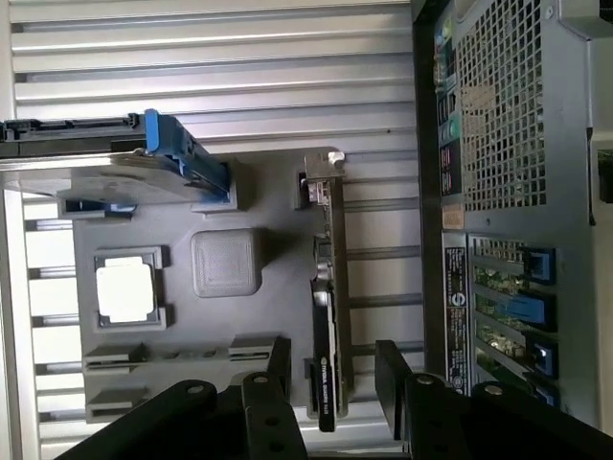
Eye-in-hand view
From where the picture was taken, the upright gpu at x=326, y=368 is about 0.229 meters away.
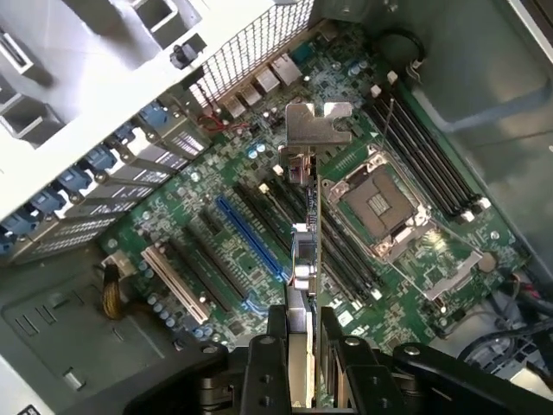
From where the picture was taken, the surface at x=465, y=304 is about 0.334 meters away.
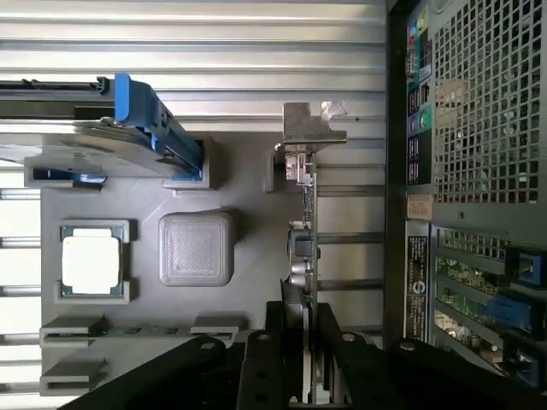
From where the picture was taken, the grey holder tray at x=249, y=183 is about 0.273 meters away.
